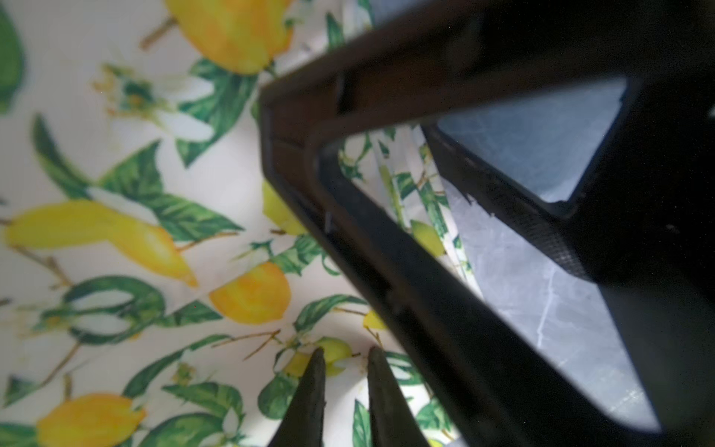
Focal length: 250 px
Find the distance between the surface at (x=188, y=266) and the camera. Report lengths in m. 0.062 metres
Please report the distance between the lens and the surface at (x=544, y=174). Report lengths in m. 0.108 metres
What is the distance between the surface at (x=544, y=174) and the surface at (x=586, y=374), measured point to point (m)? 0.109 metres
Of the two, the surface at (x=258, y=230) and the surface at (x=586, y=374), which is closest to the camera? the surface at (x=258, y=230)
